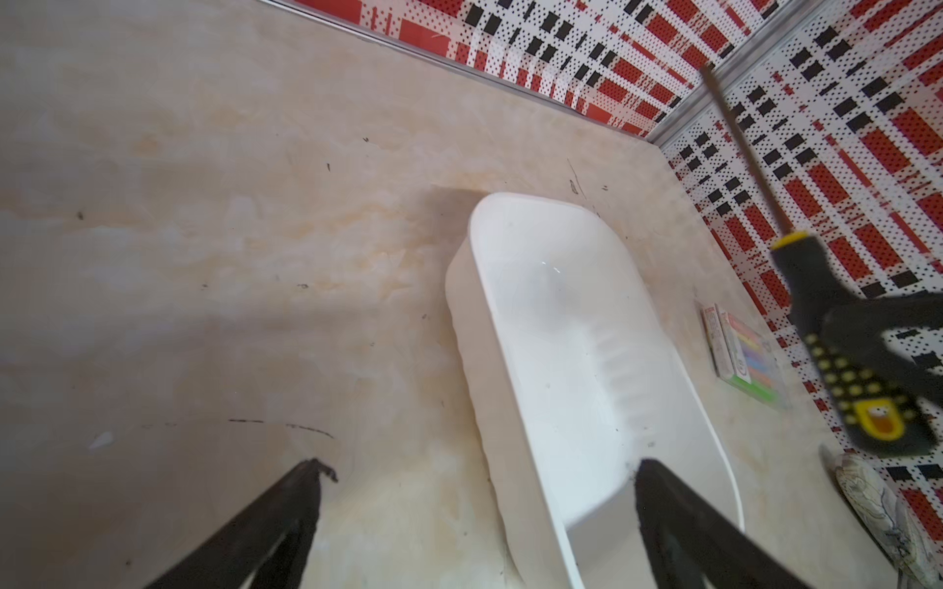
Operator: How far away from the fingertips is the screwdriver? No need to be exact.
Robot: 17 cm
